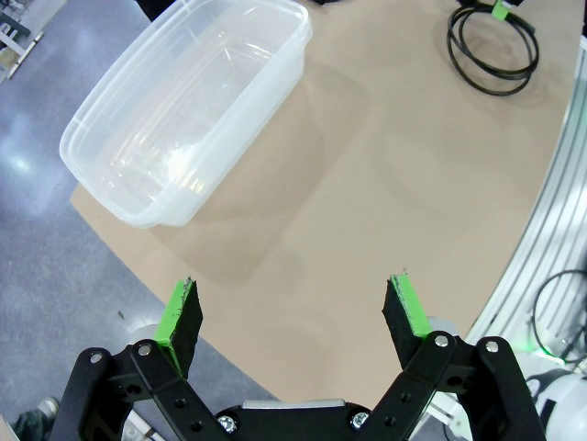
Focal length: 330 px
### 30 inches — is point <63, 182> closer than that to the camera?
No

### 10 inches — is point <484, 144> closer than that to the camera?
No

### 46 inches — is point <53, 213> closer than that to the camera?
No

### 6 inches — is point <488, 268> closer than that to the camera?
No

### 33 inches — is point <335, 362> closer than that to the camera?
Yes

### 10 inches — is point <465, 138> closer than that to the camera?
No

